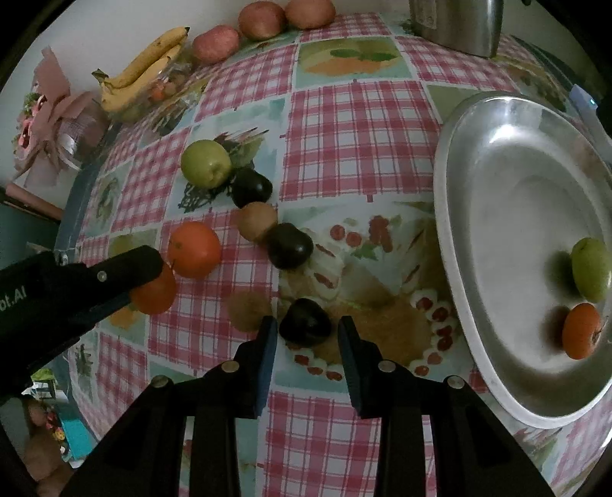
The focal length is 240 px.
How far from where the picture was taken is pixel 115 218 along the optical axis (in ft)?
0.75

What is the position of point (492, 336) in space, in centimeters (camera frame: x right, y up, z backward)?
(10.2, -4.0, -9.3)

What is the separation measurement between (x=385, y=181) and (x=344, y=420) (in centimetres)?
14.8

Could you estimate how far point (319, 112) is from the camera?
0.537 feet

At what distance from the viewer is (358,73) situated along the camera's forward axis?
0.530ft

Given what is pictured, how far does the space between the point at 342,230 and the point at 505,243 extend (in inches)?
4.23

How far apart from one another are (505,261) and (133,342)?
306mm

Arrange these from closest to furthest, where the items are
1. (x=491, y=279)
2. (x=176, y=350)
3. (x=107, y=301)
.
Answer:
(x=107, y=301)
(x=491, y=279)
(x=176, y=350)

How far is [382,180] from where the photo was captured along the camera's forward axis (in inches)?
5.40

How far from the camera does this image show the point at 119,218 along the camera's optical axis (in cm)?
22.3

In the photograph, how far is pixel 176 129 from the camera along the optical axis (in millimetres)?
223

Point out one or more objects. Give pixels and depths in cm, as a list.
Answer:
- dark round plum (305, 321): 12.0 cm
- shiny silver metal plate (459, 161): 10.6 cm

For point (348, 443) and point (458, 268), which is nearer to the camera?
point (458, 268)

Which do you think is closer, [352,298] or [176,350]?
[352,298]

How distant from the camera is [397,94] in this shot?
14.7 cm

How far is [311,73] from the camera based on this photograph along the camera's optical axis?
6.99 inches

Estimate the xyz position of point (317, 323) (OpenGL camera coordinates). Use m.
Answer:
(0.007, -0.032, -0.122)

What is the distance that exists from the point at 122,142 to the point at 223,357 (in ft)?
1.37
